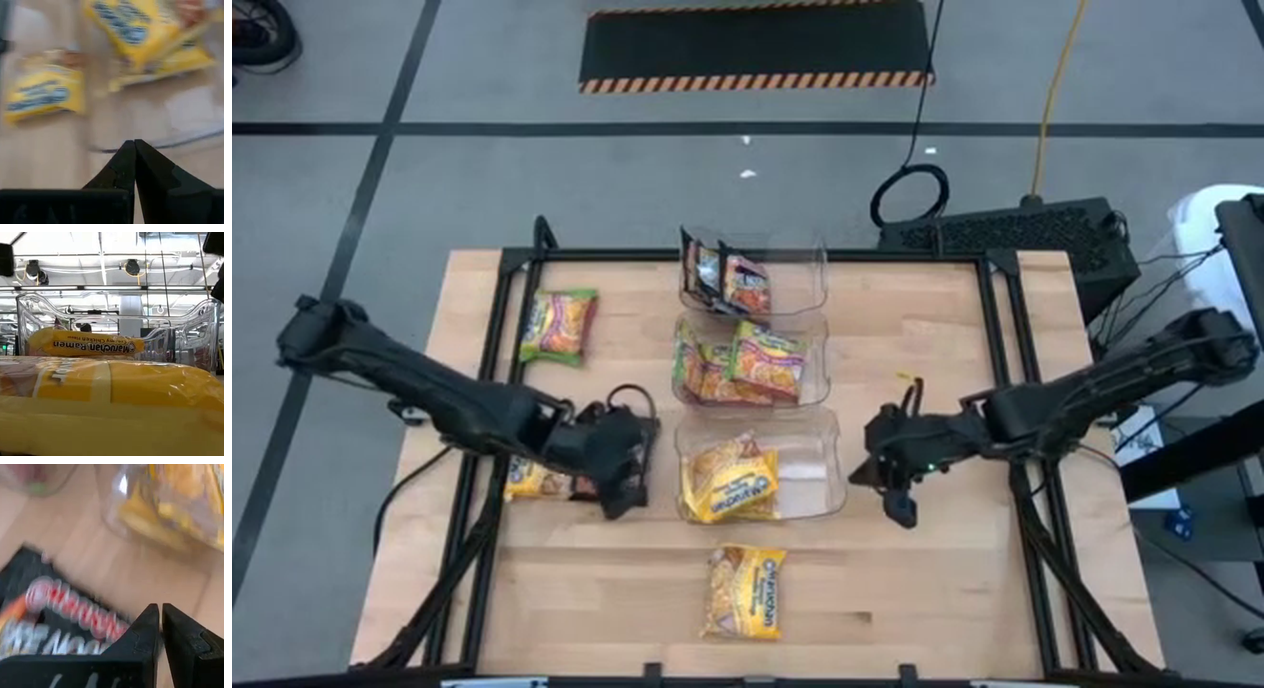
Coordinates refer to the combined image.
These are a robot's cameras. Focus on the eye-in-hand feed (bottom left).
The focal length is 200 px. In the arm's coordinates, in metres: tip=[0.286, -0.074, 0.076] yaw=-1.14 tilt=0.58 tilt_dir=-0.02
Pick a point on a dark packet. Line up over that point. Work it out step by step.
Dark packet: pixel (23, 622)
Spot straight below the gripper: (130, 613)
Error right in the image ~ -0.082 m
Error up in the image ~ -0.006 m
Image right, in the arm's axes = (cos(yaw), sin(yaw)) = (cos(-1.14), sin(-1.14)) = (0.418, -0.909)
Image up, in the arm's axes = (-sin(yaw), cos(yaw)) = (0.909, 0.418)
Move = error right * image right + error up * image up = -0.082 * (0.418, -0.909) + (-0.006) * (0.909, 0.418) = (-0.040, 0.072) m
New position = tip + move = (0.286, -0.074) + (-0.040, 0.072) = (0.246, -0.002) m
Distance to move = sqrt((-0.040)**2 + 0.072**2) = 0.082 m
Lined up already (within 0.02 m)? 0.082 >= 0.02, so no
